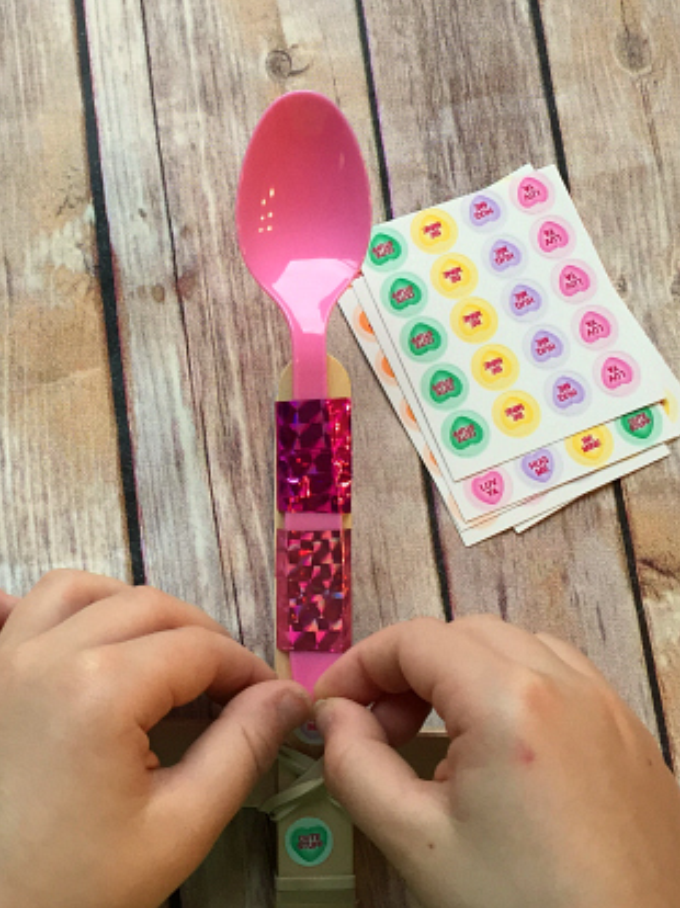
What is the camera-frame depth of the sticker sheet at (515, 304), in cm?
33.2
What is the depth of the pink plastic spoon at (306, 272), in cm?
32.2
